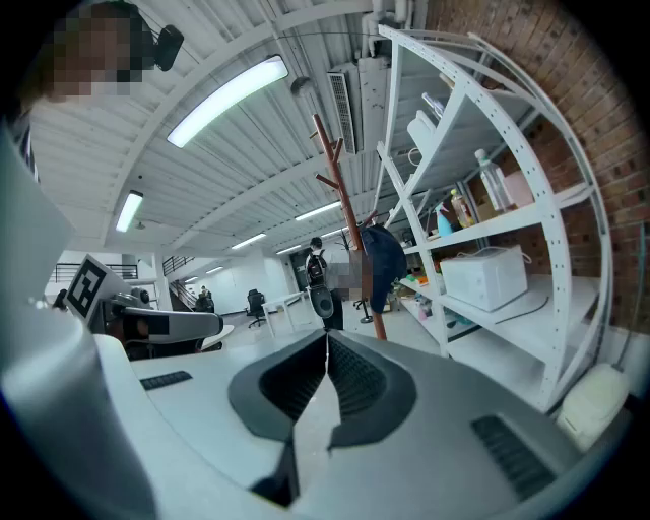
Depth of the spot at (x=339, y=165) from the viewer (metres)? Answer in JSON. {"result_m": 2.68}
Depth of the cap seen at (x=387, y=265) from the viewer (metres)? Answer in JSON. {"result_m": 0.43}
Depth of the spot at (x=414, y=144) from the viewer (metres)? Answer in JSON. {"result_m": 1.04}
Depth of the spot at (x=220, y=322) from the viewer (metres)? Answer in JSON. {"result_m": 0.15}
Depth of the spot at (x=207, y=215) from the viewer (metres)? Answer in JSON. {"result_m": 2.87}
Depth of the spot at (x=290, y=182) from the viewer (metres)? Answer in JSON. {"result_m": 2.77}
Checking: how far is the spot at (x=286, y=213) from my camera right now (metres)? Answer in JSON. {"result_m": 4.04}
